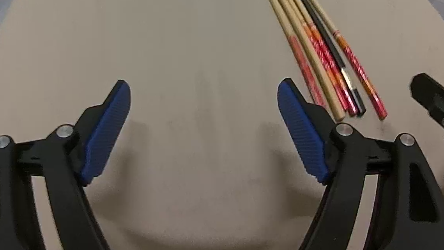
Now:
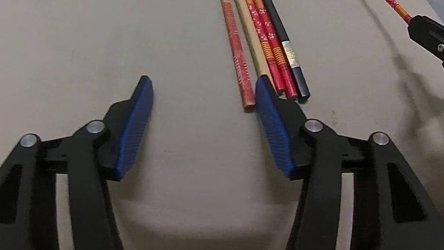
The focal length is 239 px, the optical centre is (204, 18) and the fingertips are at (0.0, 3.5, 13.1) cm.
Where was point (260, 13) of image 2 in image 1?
[320, 44]
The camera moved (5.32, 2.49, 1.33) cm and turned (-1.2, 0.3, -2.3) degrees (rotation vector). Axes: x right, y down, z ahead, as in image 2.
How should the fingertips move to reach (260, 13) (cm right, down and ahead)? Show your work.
Match in image 1: (320, 44)
Lens distortion: too large to triangulate
Depth ≈ 16.7 cm
Right of the camera = (x - centre x) * depth / focal length = (260 - 204) * 16.7 / 239 = 3.9 cm
Down from the camera = (y - centre y) * depth / focal length = (13 - 18) * 16.7 / 239 = -0.3 cm
Offset = (right, down, depth) - fingertips = (3.9, -0.3, 16.7) - (0.0, 3.5, 13.1) = (3.9, -3.8, 3.6) cm
Between the fingers? no
